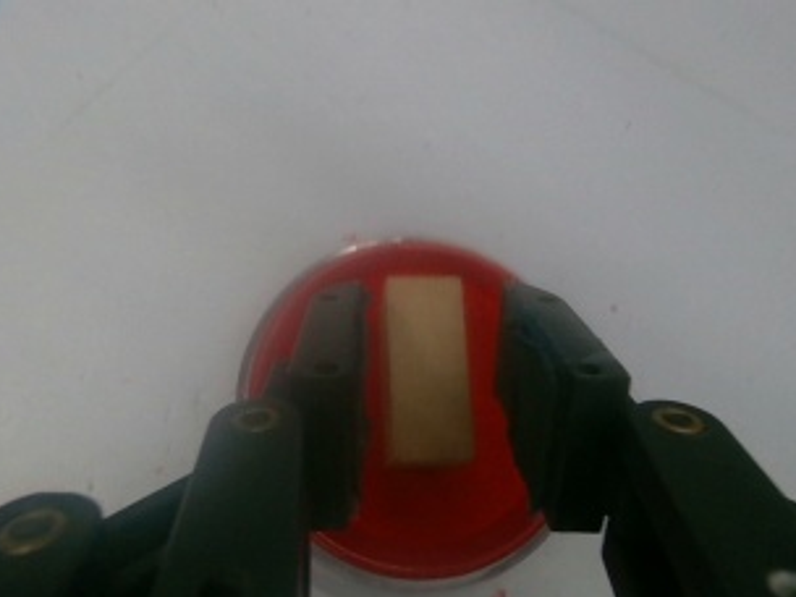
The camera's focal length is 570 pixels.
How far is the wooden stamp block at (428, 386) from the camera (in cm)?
10.0
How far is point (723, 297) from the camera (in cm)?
16.0
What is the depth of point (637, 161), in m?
0.171
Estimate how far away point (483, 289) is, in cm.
12.7
